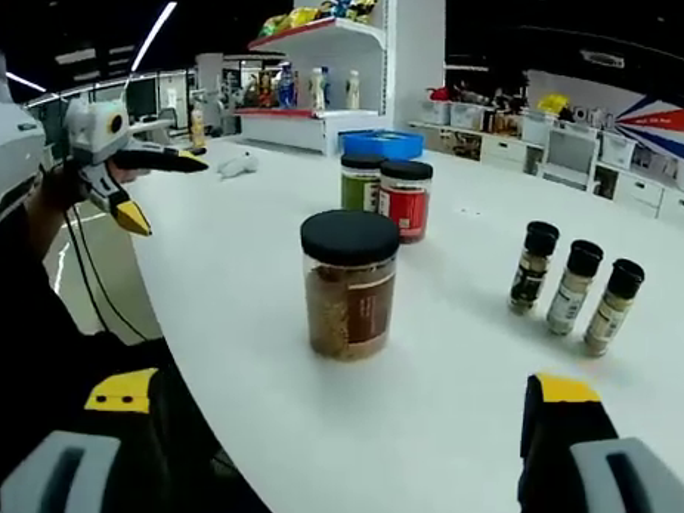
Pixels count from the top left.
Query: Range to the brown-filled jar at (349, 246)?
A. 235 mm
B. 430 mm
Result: A. 235 mm
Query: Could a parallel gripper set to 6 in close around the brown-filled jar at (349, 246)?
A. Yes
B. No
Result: A. Yes
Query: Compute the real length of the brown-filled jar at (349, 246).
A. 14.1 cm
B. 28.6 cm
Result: A. 14.1 cm
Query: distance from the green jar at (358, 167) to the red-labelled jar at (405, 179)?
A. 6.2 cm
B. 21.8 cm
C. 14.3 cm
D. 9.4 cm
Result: D. 9.4 cm
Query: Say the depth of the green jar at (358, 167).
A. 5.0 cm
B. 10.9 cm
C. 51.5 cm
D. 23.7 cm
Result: C. 51.5 cm
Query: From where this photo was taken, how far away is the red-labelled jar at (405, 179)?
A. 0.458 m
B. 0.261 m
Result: A. 0.458 m
